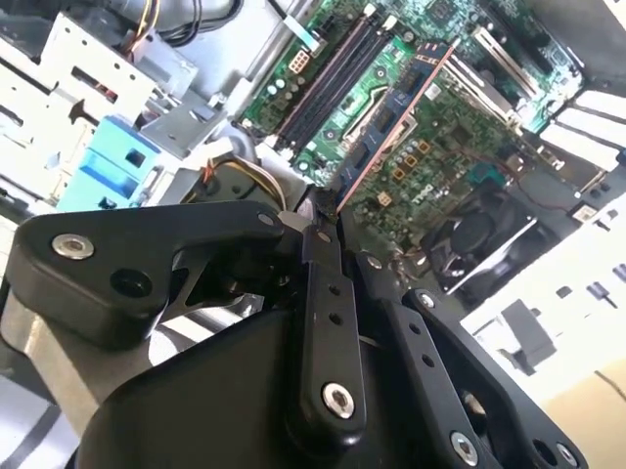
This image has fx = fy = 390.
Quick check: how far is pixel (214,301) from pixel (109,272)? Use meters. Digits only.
0.038
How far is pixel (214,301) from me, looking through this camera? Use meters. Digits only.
0.103
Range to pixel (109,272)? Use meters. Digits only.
0.068
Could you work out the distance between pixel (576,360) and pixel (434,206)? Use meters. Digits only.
0.356
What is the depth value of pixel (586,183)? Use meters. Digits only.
0.303
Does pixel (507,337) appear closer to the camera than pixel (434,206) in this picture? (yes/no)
No.
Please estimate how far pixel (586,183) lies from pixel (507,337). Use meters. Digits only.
0.298
